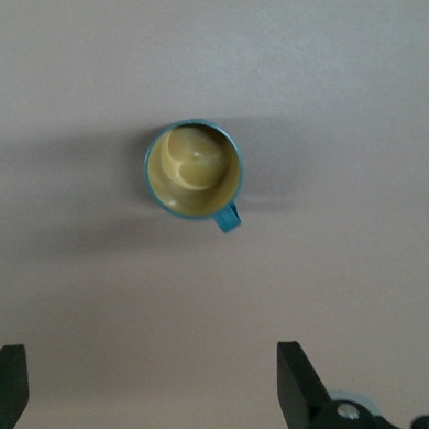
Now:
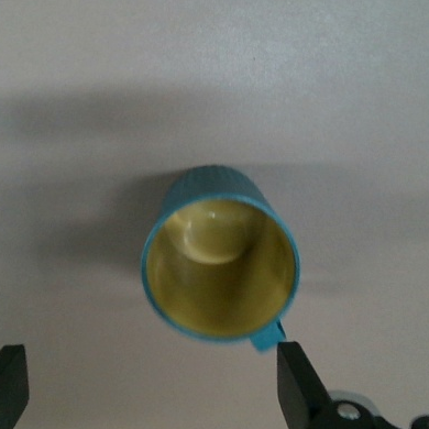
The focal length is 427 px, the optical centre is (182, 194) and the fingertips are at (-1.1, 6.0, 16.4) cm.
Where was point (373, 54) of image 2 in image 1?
[300, 39]
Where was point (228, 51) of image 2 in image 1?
[200, 39]
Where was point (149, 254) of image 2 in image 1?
[152, 168]
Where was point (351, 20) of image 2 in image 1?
[283, 17]
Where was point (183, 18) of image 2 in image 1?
[170, 18]
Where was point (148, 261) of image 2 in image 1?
[149, 170]
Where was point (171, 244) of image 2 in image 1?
[166, 175]
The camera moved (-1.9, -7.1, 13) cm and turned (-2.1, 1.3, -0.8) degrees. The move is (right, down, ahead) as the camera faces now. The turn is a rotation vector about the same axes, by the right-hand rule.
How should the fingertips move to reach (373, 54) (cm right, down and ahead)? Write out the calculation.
Match in image 1: (300, 39)
Lens distortion: small
Corrected for the turn = (300, 39) rotated by (2.1, -1.3, 0.8) degrees = (293, 24)
Shift in x = 293 - 373 = -80 px
Pixels from centre = 293 - 182 = 111 px
Depth = (focal length · move right - pixels from centre · move ahead) / shift = (427 · (-1.9) - 111 · 13) / (-80) = (-811.3 - 1443) / (-80) = -2254.3 / (-80) = 28.2 cm
Right of the camera ≈ 12.7 cm
Down from the camera ≈ -9.3 cm
Offset = (right, down, depth) - fingertips = (12.7, -9.3, 28.2) - (-1.1, 6.0, 16.4) = (13.8, -15.3, 11.8) cm
If I closed now, would that point be between the fingertips? no
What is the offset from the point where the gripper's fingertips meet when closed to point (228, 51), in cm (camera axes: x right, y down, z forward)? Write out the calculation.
Match in image 1: (200, 39)
Lens distortion: small
Corrected for the turn = (200, 39) rotated by (2.1, -1.3, 0.8) degrees = (193, 21)
Shift in x = 193 - 228 = -35 px
Pixels from centre = 193 - 182 = 11 px
Depth = (focal length · move right - pixels from centre · move ahead) / shift = (427 · (-1.9) - 11 · 13) / (-35) = (-811.3 - 143) / (-35) = -954.3 / (-35) = 27.3 cm
Right of the camera = (x - centre x) · depth / focal length = (228 - 182) · 27.3 / 427 = 2.9 cm
Down from the camera = (y - centre y) · depth / focal length = (51 - 194) · 27.3 / 427 = -9.1 cm
Offset = (right, down, depth) - fingertips = (2.9, -9.1, 27.3) - (-1.1, 6.0, 16.4) = (4.0, -15.1, 10.9) cm
If I closed now, would that point be between the fingertips? no
